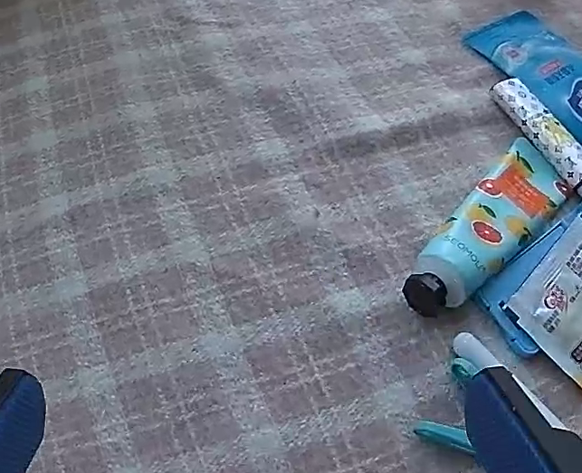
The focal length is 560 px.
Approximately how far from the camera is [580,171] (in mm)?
239

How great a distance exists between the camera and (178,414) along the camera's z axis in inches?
7.25

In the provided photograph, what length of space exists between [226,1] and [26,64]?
12.0cm

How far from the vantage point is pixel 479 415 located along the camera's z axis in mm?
109

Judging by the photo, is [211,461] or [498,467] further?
[211,461]

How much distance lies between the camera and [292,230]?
22.5 cm

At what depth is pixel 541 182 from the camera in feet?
0.797

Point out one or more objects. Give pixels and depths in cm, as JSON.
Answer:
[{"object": "fruit-print tube", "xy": [491, 227], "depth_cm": 21.5}, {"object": "blue Vinda wipes pack", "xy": [572, 96], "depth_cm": 27.7}, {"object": "patterned lighter", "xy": [549, 137], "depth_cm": 24.9}]

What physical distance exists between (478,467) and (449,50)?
8.59 inches

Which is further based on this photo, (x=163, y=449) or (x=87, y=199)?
(x=87, y=199)

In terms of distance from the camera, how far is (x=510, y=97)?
0.857 ft

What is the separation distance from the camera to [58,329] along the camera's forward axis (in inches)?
7.71

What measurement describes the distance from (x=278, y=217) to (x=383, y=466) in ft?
0.348

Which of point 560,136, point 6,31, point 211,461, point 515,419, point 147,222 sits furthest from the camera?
point 6,31

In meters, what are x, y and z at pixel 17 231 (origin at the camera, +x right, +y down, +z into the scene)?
(-0.115, -0.002, 0.216)

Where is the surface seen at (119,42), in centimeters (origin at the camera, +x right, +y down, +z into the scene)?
(-9.2, -10.5, 27.9)

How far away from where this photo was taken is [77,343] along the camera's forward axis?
0.636 ft

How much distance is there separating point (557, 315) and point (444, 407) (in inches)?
2.36
